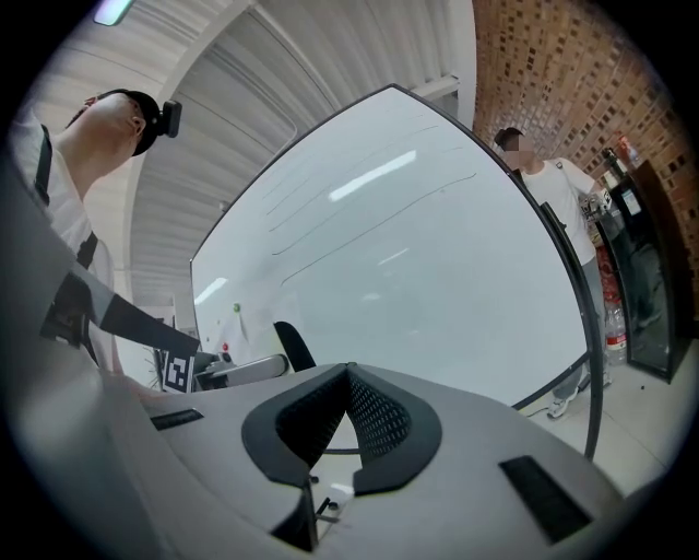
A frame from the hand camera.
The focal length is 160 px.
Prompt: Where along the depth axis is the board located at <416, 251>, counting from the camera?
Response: 32.4 cm

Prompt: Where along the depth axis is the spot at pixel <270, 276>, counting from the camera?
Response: 49.2 cm

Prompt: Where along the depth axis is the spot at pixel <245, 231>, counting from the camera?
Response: 61.4 cm

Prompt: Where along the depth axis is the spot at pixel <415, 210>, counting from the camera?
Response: 33.9 cm

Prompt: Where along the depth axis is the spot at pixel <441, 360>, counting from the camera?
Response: 26.4 cm

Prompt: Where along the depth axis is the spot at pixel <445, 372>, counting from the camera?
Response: 25.7 cm

